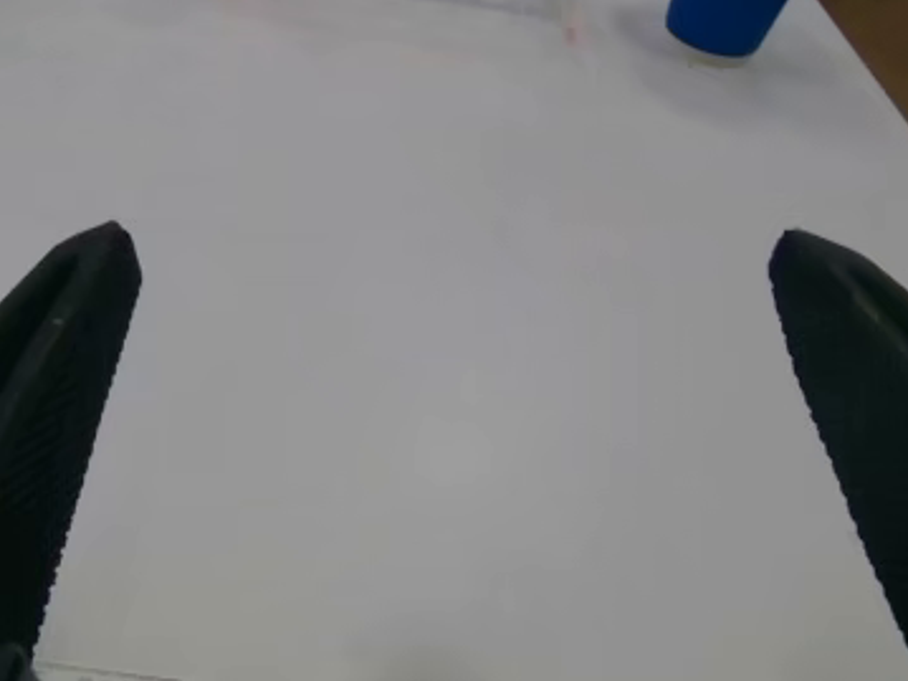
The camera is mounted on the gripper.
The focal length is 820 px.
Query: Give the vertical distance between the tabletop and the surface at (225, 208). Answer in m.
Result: 0.000
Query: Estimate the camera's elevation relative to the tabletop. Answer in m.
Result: 0.227
